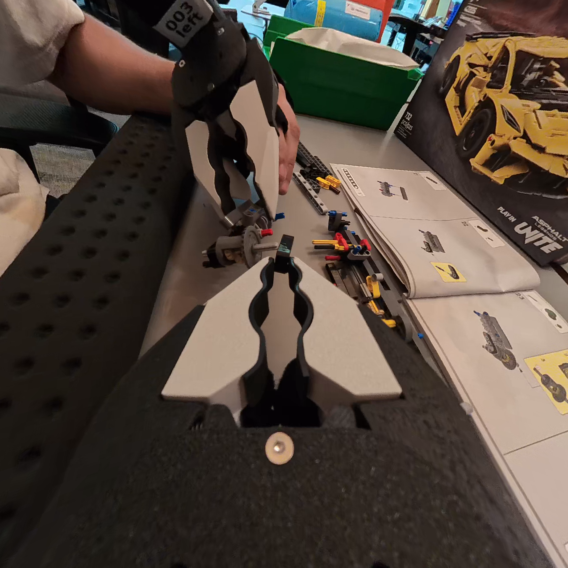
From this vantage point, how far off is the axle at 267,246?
14.9 cm
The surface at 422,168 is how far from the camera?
44.8 cm
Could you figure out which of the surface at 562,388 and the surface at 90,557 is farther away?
the surface at 562,388
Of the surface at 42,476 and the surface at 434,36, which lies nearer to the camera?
the surface at 42,476
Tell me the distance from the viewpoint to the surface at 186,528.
4.0 cm
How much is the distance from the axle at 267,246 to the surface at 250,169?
13.7 cm
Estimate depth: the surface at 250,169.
24.5 cm
